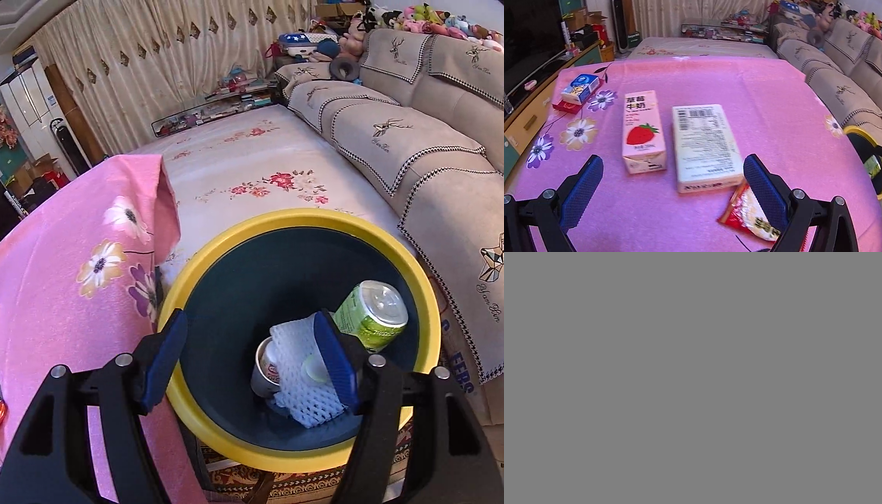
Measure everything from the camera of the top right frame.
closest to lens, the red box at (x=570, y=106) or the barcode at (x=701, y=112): The barcode
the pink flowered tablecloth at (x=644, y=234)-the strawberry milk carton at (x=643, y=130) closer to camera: The pink flowered tablecloth
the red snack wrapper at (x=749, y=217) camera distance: 14 centimetres
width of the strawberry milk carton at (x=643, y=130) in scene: 5 centimetres
